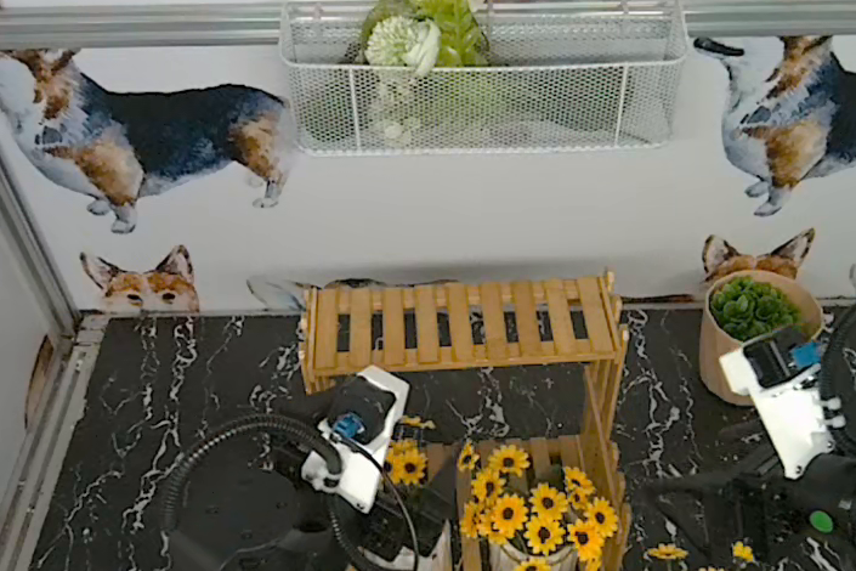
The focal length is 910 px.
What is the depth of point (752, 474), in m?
0.585
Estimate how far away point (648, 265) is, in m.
1.247
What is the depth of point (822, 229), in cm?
119.7
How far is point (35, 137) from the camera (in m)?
1.061
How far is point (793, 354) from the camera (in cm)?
57.3
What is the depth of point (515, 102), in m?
0.889
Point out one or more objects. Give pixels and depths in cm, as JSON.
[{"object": "white wire mesh basket", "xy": [590, 71], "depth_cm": 86.0}, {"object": "green fern white flower", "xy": [437, 22], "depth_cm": 83.5}]
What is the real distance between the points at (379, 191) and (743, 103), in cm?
44.7
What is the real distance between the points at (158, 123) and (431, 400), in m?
0.460
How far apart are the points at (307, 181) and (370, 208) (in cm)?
8.7
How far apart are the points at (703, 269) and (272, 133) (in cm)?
59.7
